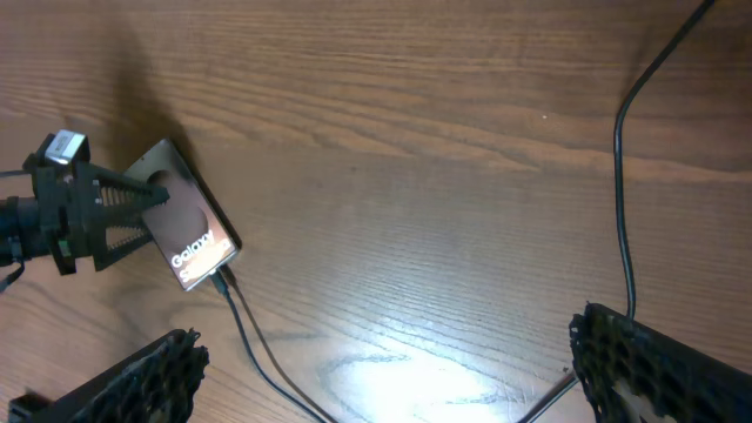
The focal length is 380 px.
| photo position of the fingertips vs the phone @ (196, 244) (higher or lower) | lower |
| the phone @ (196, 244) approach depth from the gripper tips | 28.4 centimeters |
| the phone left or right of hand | left |
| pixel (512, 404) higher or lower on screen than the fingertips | lower |
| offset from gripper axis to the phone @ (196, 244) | left by 19.1 centimeters and down by 13.4 centimeters |
